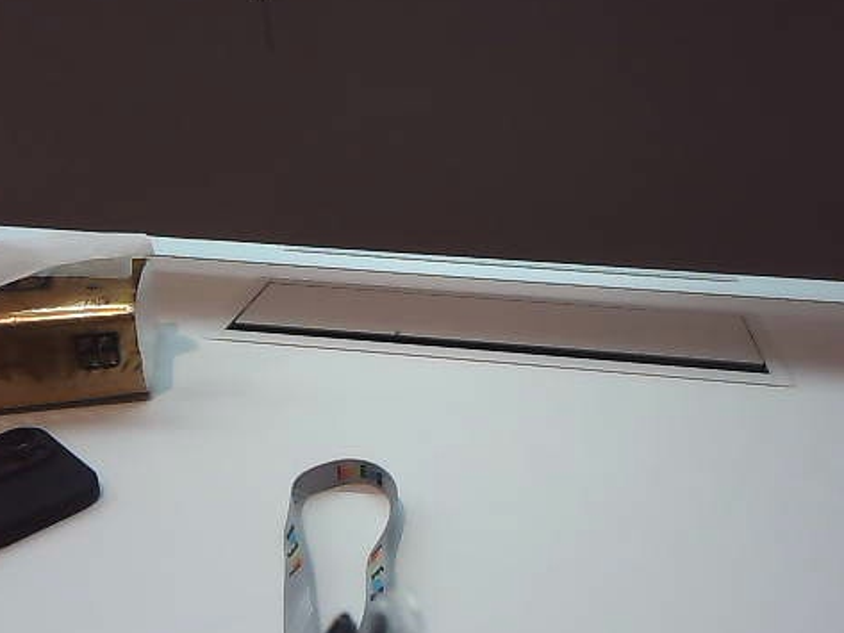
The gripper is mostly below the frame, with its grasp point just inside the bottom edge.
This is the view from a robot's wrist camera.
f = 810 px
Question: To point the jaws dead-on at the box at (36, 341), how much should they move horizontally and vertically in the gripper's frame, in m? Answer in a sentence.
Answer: In the end effector's frame, pointing the fingers straight at the box at (36, 341) calls for a shift of 0.219 metres to the left and 0.164 metres down.

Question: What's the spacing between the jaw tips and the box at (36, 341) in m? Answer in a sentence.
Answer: Distance from the claw tips to the box is estimated at 0.409 metres.

